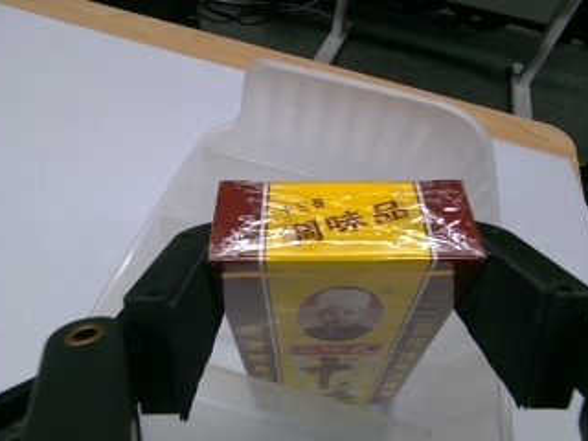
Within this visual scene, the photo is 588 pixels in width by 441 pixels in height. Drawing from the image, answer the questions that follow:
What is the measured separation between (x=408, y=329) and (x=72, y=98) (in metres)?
0.317

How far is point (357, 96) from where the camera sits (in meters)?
0.208

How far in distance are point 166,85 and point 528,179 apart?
30.2 cm

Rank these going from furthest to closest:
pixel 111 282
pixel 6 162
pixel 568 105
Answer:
pixel 568 105 → pixel 6 162 → pixel 111 282

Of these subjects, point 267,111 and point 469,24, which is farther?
point 469,24

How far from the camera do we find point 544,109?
155.4cm

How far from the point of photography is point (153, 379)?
2.73 inches

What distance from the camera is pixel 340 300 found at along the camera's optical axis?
3.55 inches

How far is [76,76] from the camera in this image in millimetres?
328

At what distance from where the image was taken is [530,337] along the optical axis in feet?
0.228

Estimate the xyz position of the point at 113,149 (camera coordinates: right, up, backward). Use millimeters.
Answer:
(-128, 50, -287)

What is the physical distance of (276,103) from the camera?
22.3cm

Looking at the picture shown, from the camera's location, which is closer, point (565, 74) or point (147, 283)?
point (147, 283)

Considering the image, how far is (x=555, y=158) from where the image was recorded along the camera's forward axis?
32.5 cm

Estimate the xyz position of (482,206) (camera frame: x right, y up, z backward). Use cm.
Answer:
(8.5, 0.6, -17.8)

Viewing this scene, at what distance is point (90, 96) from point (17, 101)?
51 mm
